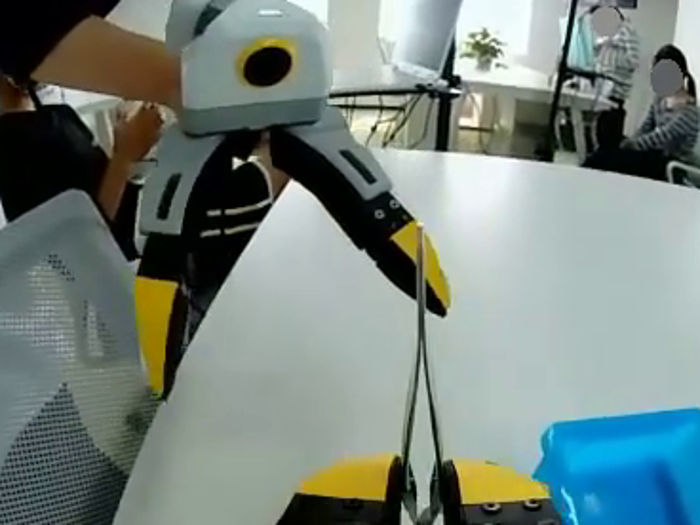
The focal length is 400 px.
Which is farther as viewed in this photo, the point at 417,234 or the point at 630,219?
the point at 630,219

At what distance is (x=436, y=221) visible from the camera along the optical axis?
0.490m

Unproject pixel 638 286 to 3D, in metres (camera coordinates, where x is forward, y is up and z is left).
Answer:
(0.361, -0.025, -0.315)

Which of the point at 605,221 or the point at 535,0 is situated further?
the point at 535,0

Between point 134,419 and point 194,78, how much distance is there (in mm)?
247

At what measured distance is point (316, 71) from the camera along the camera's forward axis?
0.179m

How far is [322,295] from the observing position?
0.370 metres

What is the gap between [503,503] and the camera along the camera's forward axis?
75 millimetres

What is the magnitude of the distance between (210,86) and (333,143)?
0.247ft

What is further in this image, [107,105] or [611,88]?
[107,105]

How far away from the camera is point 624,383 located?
0.835ft

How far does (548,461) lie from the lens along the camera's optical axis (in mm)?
170

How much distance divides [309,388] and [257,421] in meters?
0.045

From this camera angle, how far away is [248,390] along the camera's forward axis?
0.279 m

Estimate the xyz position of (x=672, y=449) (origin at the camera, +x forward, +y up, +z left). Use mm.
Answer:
(178, -125, -205)

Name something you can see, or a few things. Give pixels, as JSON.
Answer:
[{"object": "tweezers", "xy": [421, 354]}]

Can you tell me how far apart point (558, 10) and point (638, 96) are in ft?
6.062

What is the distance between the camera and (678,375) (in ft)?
0.819
